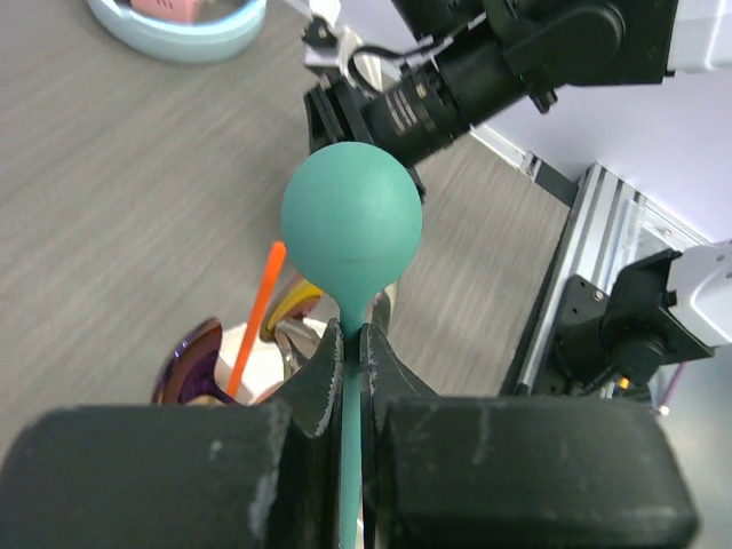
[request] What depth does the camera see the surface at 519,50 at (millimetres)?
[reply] 244
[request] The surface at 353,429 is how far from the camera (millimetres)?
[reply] 133
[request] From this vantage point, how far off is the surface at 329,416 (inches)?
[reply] 3.0
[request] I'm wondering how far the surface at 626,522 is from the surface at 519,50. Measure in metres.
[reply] 0.265
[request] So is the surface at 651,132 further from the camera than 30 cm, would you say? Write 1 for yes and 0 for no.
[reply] 1
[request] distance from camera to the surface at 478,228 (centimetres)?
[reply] 50.7
